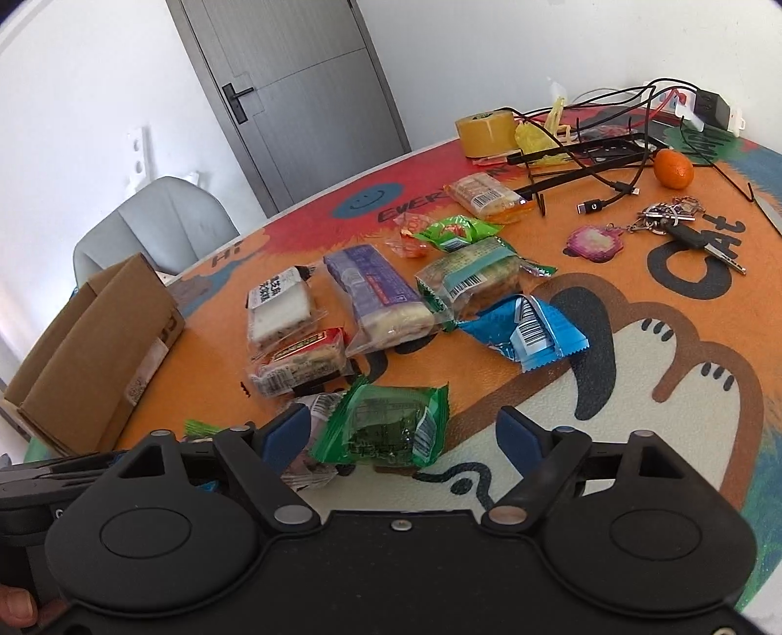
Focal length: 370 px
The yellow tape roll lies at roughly 416mm from the camera.
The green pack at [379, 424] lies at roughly 151mm from the camera.
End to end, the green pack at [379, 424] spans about 54mm.
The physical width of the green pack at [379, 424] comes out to 34mm.
